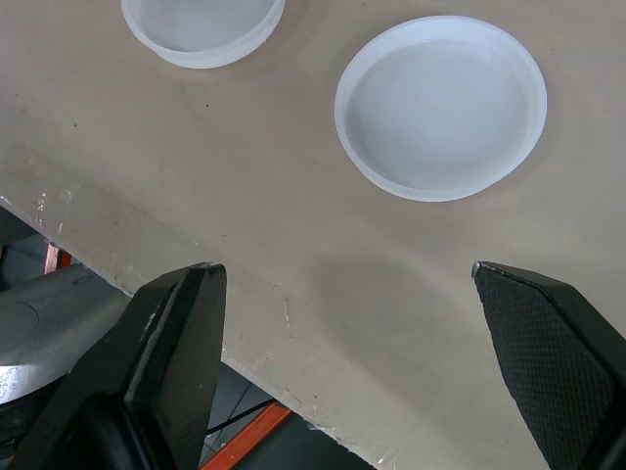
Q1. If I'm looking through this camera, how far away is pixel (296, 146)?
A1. About 6.1 inches

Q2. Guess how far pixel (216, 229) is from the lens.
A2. About 6.0 inches

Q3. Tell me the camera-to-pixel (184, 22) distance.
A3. About 6.9 inches

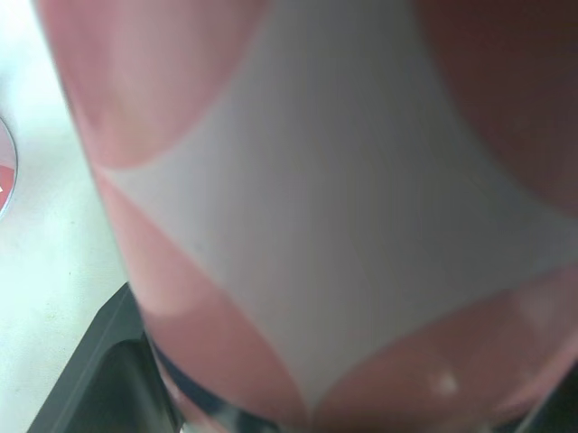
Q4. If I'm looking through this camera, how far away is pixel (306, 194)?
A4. About 3.3 inches

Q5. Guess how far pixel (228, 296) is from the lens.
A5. About 3.4 inches

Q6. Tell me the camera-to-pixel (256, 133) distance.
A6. About 3.4 inches

